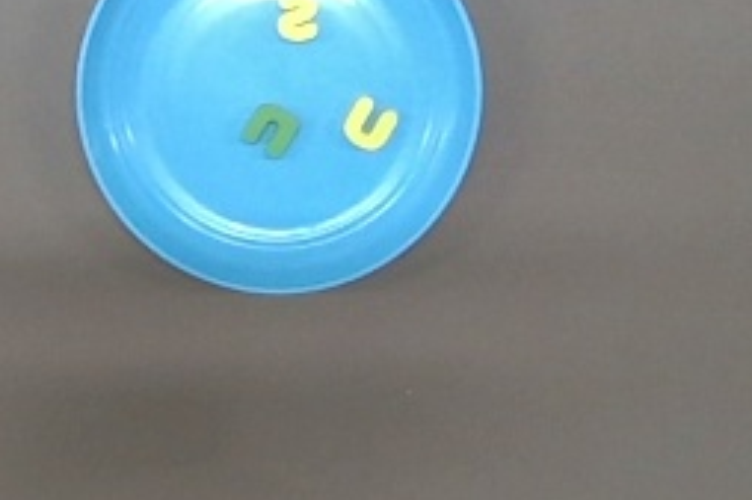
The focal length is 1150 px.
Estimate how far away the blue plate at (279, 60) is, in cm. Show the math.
Actual size ≈ 19.7 cm
Edges: (78, 91), (481, 91)
Size in pixels = 481 - 78 = 403 px
Distance from the camera = focal length × actual size / size in pixels = 1150 × 19.7 / 403 = 56.2 cm
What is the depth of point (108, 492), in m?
0.610
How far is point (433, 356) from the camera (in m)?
0.604
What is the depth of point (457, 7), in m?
0.554
